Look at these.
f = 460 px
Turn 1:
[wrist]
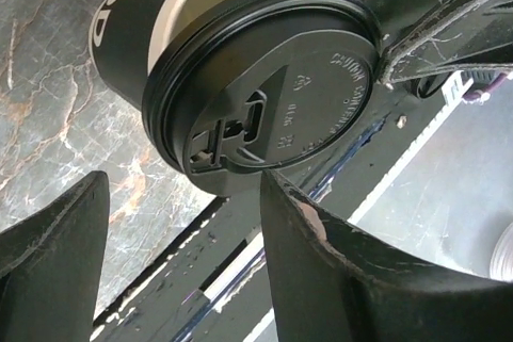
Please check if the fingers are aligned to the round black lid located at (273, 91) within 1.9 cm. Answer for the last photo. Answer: nope
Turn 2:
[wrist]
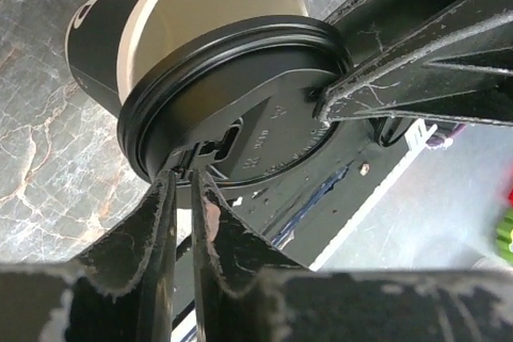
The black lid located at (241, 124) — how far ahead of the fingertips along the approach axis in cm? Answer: approximately 1.5 cm
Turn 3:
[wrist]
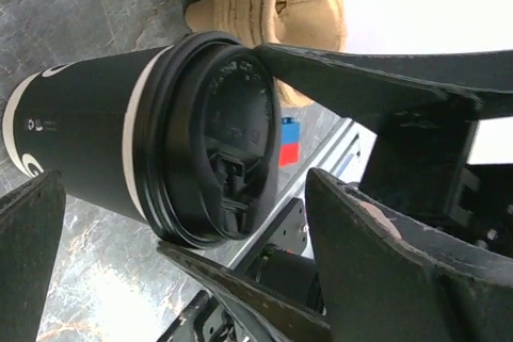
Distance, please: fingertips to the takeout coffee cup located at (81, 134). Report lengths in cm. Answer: approximately 5.3 cm
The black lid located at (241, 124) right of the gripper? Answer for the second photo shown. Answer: yep
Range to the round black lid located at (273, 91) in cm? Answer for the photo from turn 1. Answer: approximately 14.7 cm
